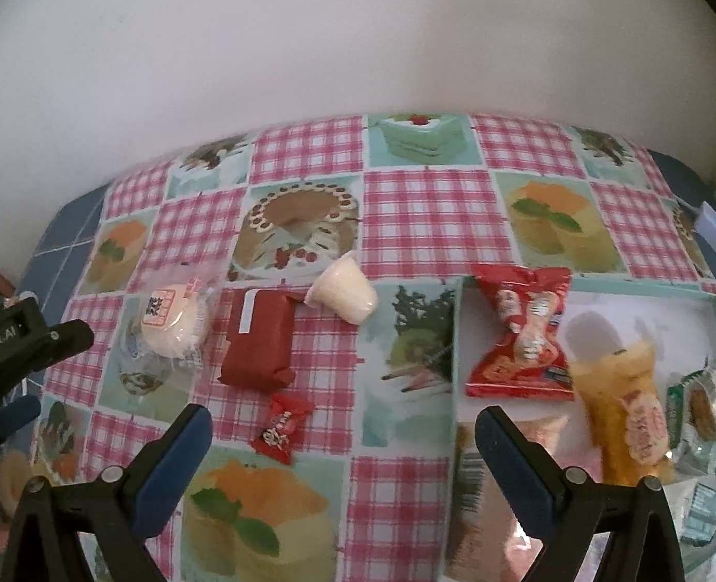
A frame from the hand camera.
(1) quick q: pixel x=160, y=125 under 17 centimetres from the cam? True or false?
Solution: False
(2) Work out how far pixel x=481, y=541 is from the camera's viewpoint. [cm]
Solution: 10.5
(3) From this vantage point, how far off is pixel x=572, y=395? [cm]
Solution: 16.3
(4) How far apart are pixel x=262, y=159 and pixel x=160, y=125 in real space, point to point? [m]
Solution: 0.214
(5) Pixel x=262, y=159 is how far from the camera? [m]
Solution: 0.321
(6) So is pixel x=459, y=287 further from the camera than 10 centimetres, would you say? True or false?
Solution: True
